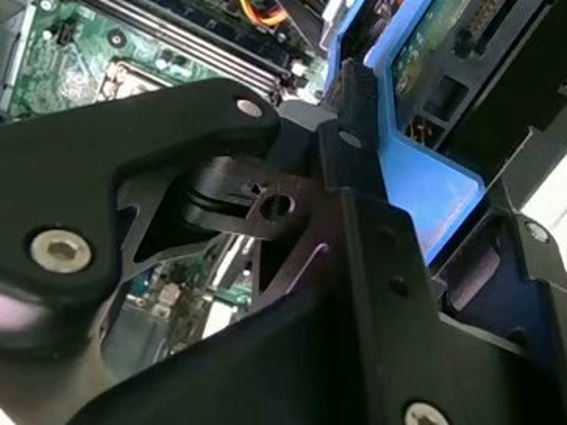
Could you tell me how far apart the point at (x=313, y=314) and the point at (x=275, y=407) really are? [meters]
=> About 0.015 meters.
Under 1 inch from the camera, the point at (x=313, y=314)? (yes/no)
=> No
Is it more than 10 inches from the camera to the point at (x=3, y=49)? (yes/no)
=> Yes
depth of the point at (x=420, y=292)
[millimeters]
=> Somewhere near 81 millimeters.
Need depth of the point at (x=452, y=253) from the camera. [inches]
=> Roughly 5.2 inches.
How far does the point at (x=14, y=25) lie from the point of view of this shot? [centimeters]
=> I'd estimate 39.3 centimeters.
